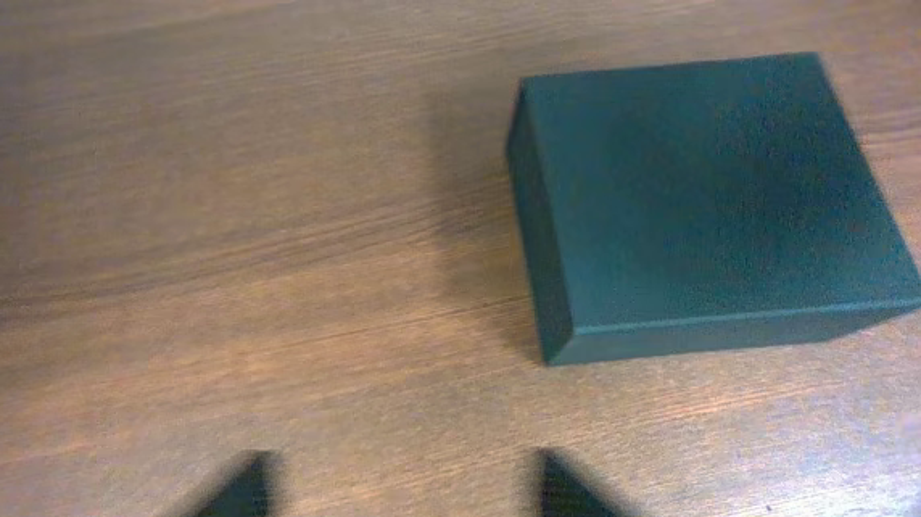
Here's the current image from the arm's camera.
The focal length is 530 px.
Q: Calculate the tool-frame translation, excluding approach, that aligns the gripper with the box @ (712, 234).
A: right by 18.0 centimeters, down by 3.3 centimeters
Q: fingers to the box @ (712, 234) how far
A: 28.6 centimeters
